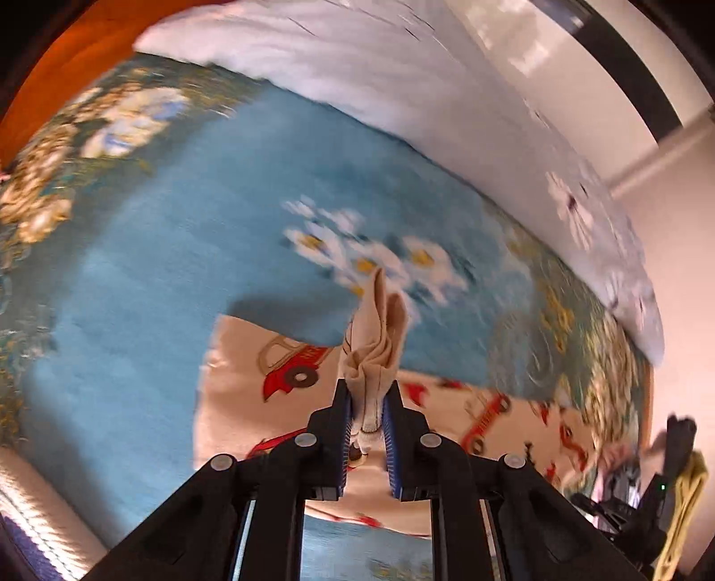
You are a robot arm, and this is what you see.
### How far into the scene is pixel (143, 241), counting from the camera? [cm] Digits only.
20.0

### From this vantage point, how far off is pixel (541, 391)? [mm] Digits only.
325

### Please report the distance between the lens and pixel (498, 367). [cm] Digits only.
30.1

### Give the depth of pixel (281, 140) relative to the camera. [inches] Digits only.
11.3

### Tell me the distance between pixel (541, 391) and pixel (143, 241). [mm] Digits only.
520

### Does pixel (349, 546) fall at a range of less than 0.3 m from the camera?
yes

